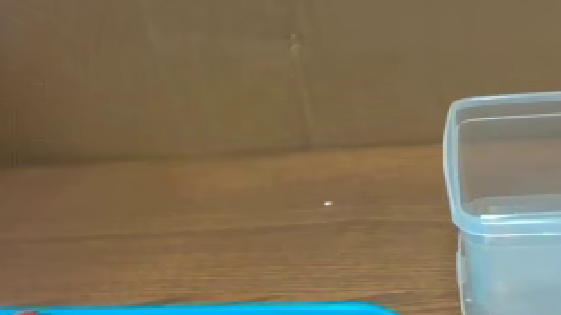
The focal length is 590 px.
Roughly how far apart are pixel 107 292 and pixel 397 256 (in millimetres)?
224

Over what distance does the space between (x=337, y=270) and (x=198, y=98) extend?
0.972ft

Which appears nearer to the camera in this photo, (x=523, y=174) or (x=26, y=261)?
(x=523, y=174)

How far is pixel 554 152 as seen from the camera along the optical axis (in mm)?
424

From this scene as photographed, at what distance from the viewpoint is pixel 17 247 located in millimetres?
576

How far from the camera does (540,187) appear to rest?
17.61 inches

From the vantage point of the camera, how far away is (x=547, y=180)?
1.446 ft

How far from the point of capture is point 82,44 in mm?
672

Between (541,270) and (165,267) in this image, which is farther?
(165,267)

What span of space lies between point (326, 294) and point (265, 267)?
2.60 inches

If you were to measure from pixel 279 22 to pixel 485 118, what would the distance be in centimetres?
26.5

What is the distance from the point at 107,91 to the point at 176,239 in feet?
0.764

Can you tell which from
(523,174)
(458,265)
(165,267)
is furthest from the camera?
(165,267)

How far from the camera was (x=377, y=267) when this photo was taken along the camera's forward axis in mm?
437

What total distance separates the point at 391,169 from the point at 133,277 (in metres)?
0.258

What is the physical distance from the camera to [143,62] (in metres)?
0.662

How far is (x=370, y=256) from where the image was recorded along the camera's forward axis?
1.483 feet

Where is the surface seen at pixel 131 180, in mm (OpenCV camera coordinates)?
(-156, 25, 676)

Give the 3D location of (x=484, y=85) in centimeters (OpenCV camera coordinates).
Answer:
(20.8, -7.4, 57.7)

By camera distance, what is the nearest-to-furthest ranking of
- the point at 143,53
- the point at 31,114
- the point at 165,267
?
the point at 165,267 < the point at 143,53 < the point at 31,114

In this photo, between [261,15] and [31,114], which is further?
[31,114]

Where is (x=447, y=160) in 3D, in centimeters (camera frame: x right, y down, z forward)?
(9.9, 0.2, 33.5)

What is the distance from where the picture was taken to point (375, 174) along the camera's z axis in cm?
57.8
